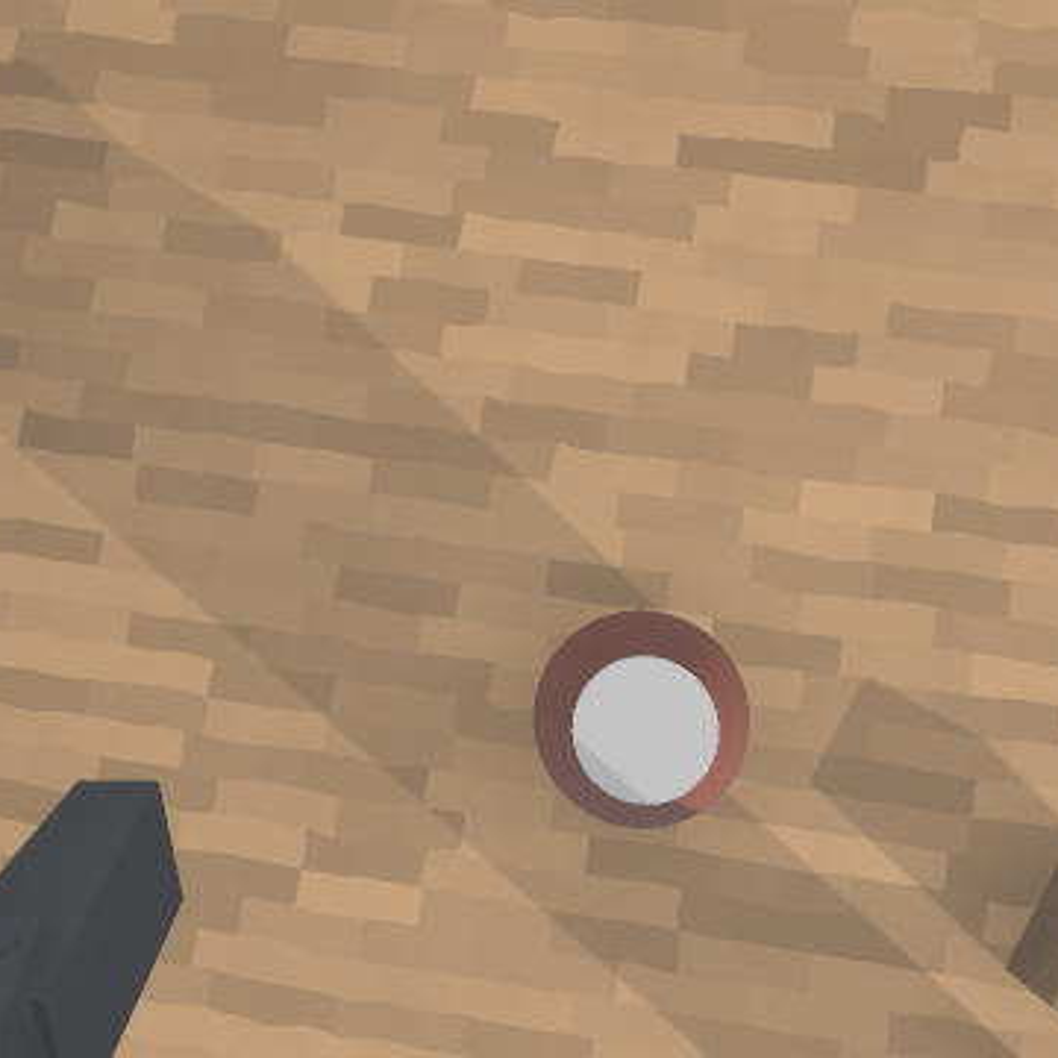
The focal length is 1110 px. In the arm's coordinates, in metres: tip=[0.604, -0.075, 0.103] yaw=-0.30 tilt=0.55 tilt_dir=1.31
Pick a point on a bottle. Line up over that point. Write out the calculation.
Bottle: at (642, 718)
Where the gripper would land: (638, 748)
Offset right in the image ≈ 0.001 m
Offset up in the image ≈ 0.006 m
Image right, in the arm's axes = (cos(yaw), sin(yaw)) = (cos(-0.30), sin(-0.30)) = (0.955, -0.296)
Image up, in the arm's axes = (-sin(yaw), cos(yaw)) = (0.296, 0.955)
Move = offset right · image right + offset up · image up = 0.001 · (0.955, -0.296) + 0.006 · (0.296, 0.955) = (0.003, 0.005) m
Target = tip + move = (0.604, -0.075) + (0.003, 0.005) = (0.607, -0.070) m
Distance to move = √(0.003² + 0.005²) = 0.006 m
Lined up already (within 0.02 m)? 0.006 < 0.02, so yes
